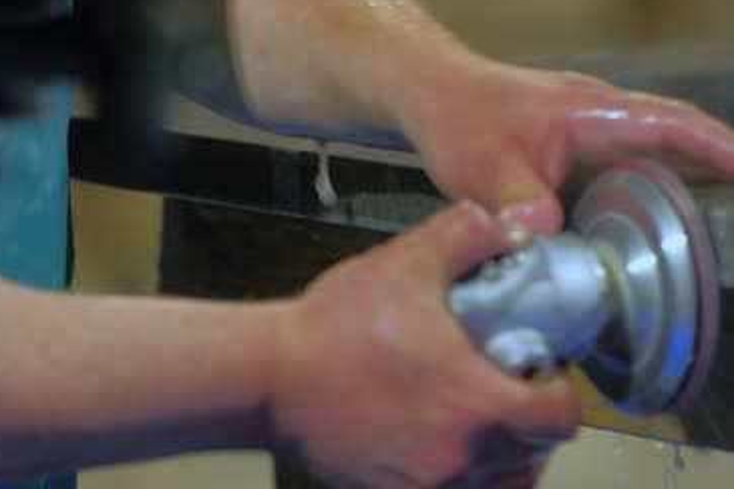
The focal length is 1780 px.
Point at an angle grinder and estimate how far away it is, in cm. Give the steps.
Pixel: (608, 294)
Edges: (471, 337), (714, 260)
Apparent size = sqrt((714 - 471)^2 + (337 - 260)^2) = 255 px
Real size ≈ 11.0 cm
Depth = focal length * real size / apparent size = 1780 * 11.0 / 255 = 76.8 cm
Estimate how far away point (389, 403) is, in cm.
71.9
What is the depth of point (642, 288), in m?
0.770
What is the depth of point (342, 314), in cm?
72.2
